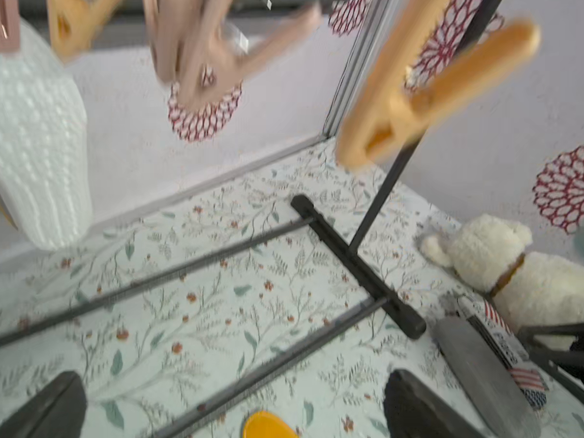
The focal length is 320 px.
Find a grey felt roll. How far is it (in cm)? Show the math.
Location: (496, 397)
Edge pixels: (467, 393), (505, 369)
Apparent size = sqrt((505 - 467)**2 + (393 - 369)**2) = 45 px
True size ~ 6.5 cm
Depth = focal length * true size / apparent size = 320 * 6.5 / 45 = 46.2 cm
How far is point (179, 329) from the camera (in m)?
0.45
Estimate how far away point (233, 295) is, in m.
0.50
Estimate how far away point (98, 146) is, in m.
0.50
